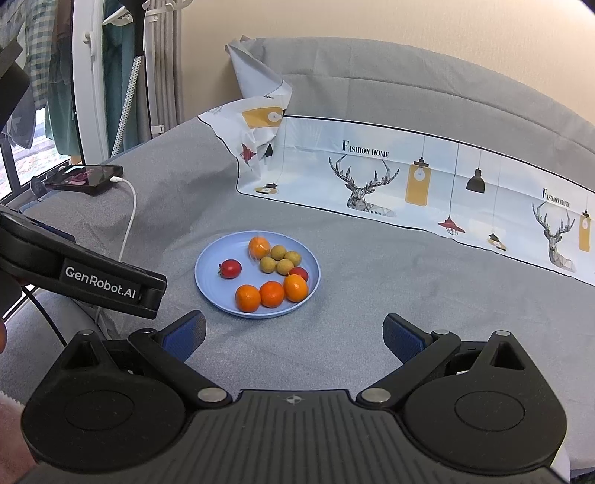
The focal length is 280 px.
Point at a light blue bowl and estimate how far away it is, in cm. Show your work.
Location: (218, 289)
Edges: (195, 274), (320, 274)
Apparent span = 320 - 195 = 125 px
Real span: about 19.3 cm
Depth = focal length * real span / apparent span = 280 * 19.3 / 125 = 43.2 cm
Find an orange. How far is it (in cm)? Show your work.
Location: (246, 295)
Edges: (247, 285), (247, 312)
Apparent span = 312 - 285 = 27 px
Real span: about 3.8 cm
Depth = focal length * real span / apparent span = 280 * 3.8 / 27 = 39.4 cm
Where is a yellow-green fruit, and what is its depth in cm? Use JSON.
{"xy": [283, 266], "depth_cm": 44.1}
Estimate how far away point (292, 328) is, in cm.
36.5
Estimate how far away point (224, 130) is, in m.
0.609
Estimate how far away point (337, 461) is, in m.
0.038
